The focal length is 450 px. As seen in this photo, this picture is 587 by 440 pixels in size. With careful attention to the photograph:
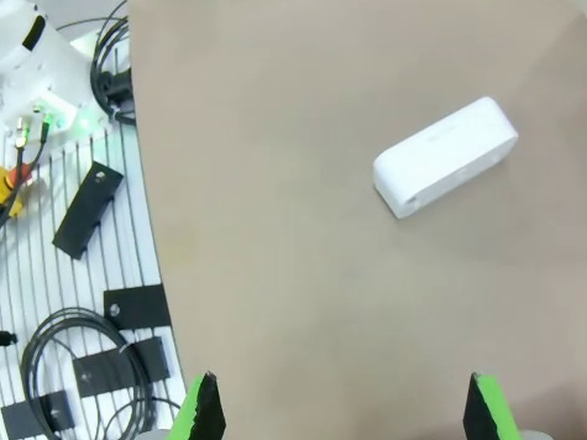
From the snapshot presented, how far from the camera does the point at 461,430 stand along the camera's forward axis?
0.37 m

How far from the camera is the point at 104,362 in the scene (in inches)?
22.86

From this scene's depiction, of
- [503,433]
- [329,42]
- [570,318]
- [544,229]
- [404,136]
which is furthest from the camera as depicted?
[329,42]

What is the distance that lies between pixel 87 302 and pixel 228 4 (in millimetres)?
472

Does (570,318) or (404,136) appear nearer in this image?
(570,318)

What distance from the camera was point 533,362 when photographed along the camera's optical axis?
37.2cm

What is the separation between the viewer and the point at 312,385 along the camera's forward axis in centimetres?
40.4

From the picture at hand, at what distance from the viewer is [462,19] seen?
1.600 feet

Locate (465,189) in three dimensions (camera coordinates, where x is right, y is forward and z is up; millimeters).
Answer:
(173, 430, 33)

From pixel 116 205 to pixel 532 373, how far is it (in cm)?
60.9

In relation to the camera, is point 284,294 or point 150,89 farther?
point 150,89

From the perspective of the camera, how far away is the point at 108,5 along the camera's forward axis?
1.78 m

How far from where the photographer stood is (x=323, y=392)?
0.40 m

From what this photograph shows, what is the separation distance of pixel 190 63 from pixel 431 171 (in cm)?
33.3

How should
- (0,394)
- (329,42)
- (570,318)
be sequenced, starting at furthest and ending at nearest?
(0,394) > (329,42) > (570,318)

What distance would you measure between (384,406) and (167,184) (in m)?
0.33

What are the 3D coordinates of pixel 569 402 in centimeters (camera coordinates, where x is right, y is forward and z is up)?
(26.9, 35.4, -17.4)

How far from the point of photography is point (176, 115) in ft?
1.68

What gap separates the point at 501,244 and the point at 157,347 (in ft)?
1.48

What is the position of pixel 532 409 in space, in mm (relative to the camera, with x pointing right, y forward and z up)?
(228, 360, -179)

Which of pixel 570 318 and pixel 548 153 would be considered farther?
pixel 548 153

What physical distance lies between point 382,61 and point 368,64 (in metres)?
0.02

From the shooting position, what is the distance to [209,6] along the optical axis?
0.56 metres
